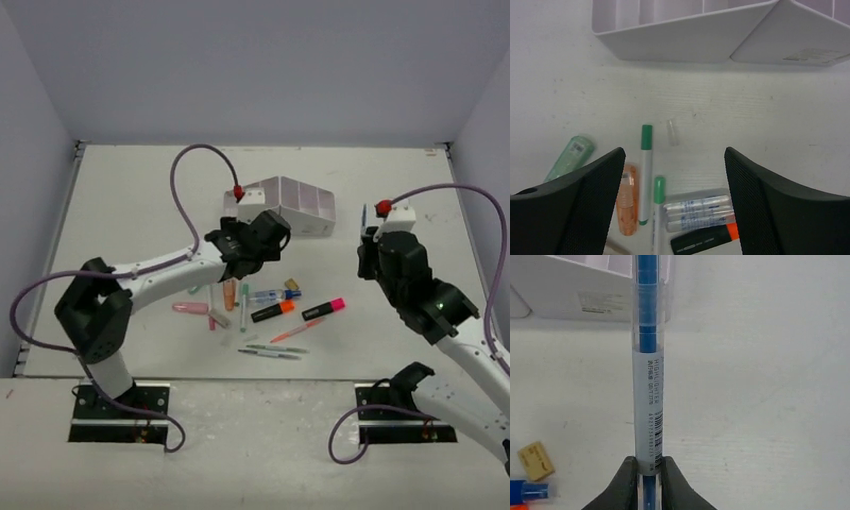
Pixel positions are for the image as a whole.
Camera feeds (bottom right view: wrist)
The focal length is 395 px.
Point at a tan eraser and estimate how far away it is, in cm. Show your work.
Pixel: (536, 459)
Edges: (527, 445), (544, 478)
Size in the image = sqrt((544 - 527)^2 + (478 - 445)^2) = 37 px
Physical size ≈ 3.5 cm
Depth = focal length * physical size / size in the image = 395 * 3.5 / 37 = 37.4 cm
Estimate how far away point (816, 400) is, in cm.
36.6
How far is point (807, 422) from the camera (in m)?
0.361
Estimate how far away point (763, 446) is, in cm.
35.8
